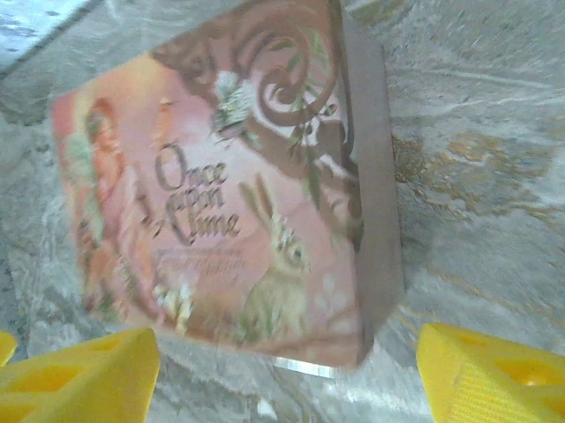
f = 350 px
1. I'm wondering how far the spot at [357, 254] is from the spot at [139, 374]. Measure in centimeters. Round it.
10 centimeters.
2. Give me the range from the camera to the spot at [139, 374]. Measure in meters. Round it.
0.08 meters.
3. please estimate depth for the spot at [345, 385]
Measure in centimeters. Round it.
25 centimeters.
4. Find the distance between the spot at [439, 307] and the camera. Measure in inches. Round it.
8 inches.
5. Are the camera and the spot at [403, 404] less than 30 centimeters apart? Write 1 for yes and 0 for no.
1
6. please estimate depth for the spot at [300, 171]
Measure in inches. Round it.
6 inches.
